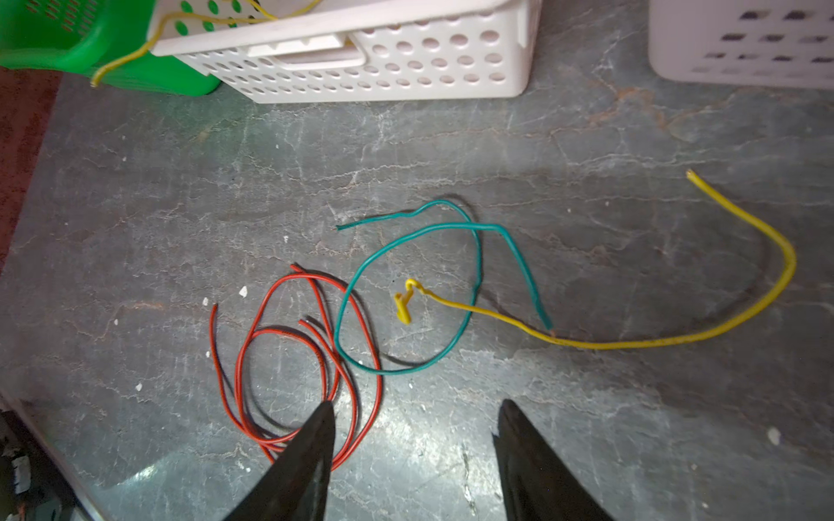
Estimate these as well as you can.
In this image, the yellow length located at (754, 221) sits on the gripper's right.
In this image, the green basket located at (100, 38) sits on the gripper's left.
In this image, the white basket located at (360, 49) sits on the gripper's left.
The approach-axis offset between the TCP and the yellow length located at (754, 221) is 6.4 cm.
